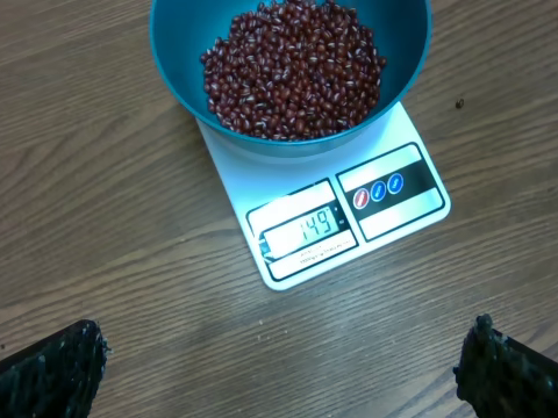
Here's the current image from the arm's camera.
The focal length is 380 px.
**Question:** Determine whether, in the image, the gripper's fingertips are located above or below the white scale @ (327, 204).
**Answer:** below

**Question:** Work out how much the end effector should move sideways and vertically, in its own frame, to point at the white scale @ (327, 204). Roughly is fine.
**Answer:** right by 0.03 m, down by 0.05 m

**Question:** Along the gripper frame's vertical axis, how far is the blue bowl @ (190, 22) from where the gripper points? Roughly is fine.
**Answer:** up by 0.07 m

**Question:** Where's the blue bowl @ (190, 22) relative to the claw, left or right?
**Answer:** left

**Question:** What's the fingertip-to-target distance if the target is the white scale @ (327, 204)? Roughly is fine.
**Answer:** 0.19 m

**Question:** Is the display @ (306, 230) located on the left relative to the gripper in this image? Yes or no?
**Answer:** no

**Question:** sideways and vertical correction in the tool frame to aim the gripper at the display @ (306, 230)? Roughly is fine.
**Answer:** right by 0.01 m, down by 0.06 m

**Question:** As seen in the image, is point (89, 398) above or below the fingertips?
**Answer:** below

